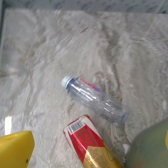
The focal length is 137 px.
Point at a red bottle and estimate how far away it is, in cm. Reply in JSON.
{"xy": [90, 141], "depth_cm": 25.6}
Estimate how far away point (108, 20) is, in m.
0.554
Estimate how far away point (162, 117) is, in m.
0.388
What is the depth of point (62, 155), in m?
0.297
